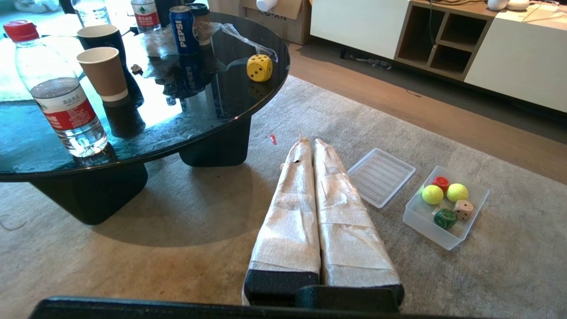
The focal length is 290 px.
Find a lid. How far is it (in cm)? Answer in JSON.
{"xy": [20, 30], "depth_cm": 36.8}
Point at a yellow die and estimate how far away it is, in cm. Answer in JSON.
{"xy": [258, 65], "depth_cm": 68.1}
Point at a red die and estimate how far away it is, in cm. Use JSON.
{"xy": [441, 182], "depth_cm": 100.5}
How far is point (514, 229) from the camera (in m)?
0.929
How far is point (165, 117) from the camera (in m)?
0.594
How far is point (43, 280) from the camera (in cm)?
78.7
